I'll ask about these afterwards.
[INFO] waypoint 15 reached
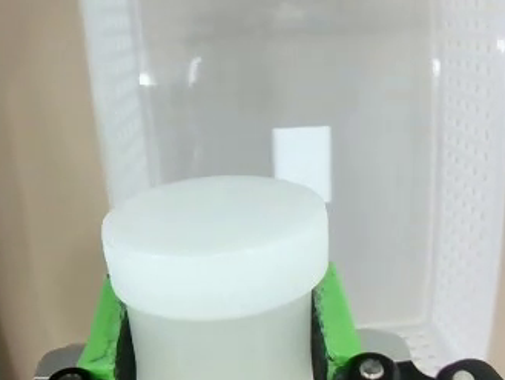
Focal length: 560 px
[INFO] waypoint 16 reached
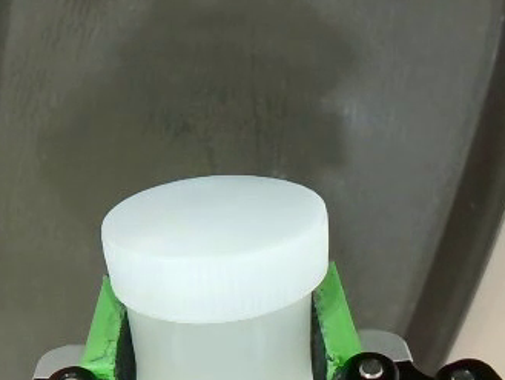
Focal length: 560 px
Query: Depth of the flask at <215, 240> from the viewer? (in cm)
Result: Approximately 12.7 cm
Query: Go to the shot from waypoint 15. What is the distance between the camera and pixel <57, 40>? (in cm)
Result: Approximately 31.9 cm
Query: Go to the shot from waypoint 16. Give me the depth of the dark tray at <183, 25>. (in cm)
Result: Approximately 24.8 cm
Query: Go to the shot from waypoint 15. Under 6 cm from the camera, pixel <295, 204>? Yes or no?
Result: No
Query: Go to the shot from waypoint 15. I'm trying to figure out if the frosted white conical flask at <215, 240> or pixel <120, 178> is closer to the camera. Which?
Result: The frosted white conical flask at <215, 240>
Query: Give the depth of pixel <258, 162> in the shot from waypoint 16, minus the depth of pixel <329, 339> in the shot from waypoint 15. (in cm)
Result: 15.0 cm
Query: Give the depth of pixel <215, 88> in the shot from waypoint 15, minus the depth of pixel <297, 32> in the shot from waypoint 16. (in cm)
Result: 8.1 cm
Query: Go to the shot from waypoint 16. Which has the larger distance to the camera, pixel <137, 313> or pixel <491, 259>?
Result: Pixel <491, 259>
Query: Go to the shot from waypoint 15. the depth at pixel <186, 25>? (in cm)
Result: Approximately 32.0 cm
